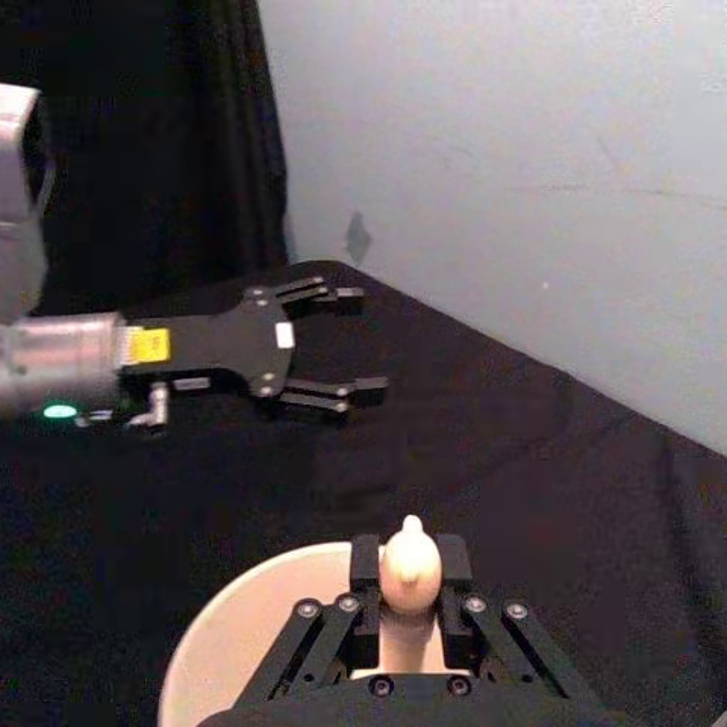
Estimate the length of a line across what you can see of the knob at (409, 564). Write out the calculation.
Physical size ≈ 1.4 cm
Edges: (380, 564), (441, 564)
Size in the image = 441 - 380 = 61 px
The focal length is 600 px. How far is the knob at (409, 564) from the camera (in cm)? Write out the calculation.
Distance = focal length · physical size / size in the image = 600 · 1.4 / 61 = 13.8 cm
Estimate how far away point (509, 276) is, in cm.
58.5
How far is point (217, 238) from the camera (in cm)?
98.5
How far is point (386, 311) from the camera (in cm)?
69.8
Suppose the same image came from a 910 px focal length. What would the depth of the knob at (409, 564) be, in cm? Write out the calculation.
Distance = focal length · physical size / size in the image = 910 · 1.4 / 61 = 20.9 cm
